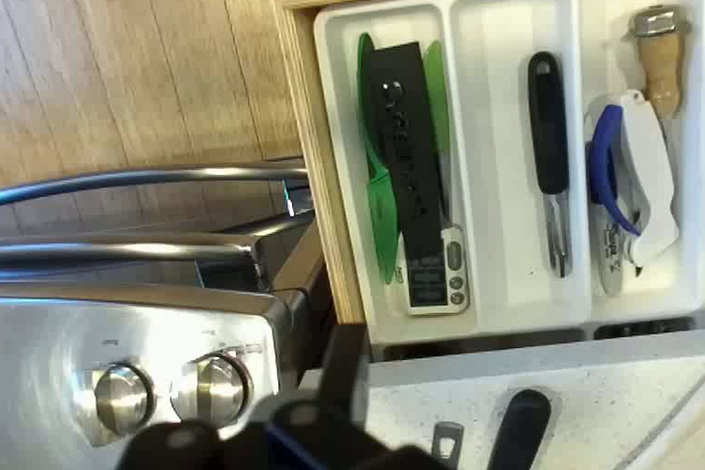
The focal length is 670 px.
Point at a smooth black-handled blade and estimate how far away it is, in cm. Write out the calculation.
Location: (547, 97)
Endpoints: (543, 51), (551, 193)
Span in pixels = √((551 - 543)² + (193 - 51)²) = 142 px
Actual span ≈ 11.3 cm
Depth = focal length × actual span / span in pixels = 670 × 11.3 / 142 = 53.3 cm
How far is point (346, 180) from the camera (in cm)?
53.9
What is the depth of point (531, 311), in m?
0.612
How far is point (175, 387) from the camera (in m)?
0.462
